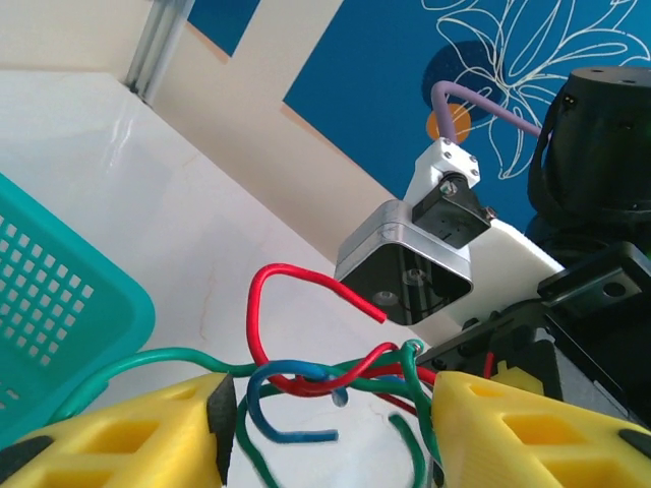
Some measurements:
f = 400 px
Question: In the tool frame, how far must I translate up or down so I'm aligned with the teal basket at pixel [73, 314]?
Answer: Shift 8.4 cm down.

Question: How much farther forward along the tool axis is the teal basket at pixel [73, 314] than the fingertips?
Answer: It's 14.5 cm.

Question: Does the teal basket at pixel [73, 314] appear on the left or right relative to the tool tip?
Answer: For the teal basket at pixel [73, 314], it's left.

